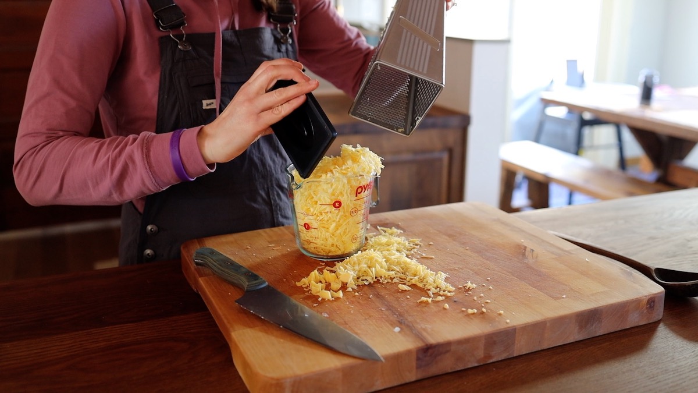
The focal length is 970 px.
please estimate depth for the glass measuring cup
Report lengths in meters. No need to be exact. Digits only.
1.4
Is the gap between the camera and the chef's knife smaller than 0.6 m? Write 1 for yes and 0 for no.
0
What's the depth to point (214, 336)? Report lengths in meters. No need to be exact. Digits only.
1.3
